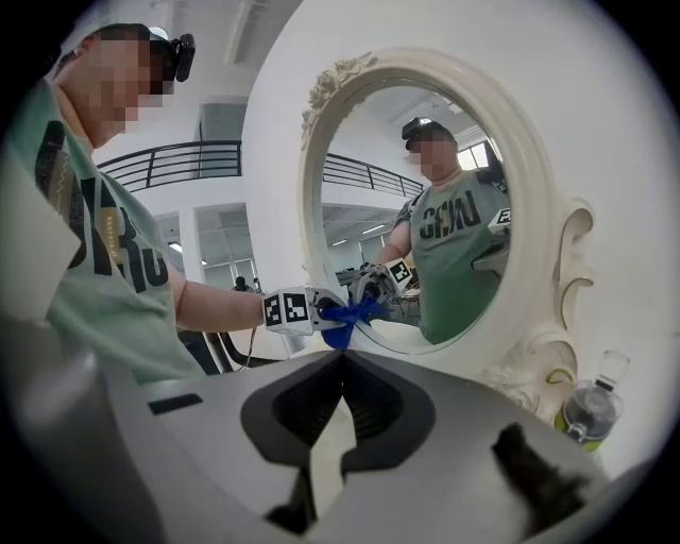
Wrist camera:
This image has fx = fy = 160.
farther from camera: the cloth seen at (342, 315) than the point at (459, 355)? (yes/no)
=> Yes.
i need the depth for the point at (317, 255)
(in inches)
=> It's about 19.1 in away.
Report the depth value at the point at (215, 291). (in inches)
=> I'd estimate 11.8 in.
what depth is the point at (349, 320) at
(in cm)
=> Roughly 35.5 cm from the viewpoint.
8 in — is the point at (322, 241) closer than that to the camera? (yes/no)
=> No.
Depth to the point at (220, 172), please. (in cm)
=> 209.9 cm.
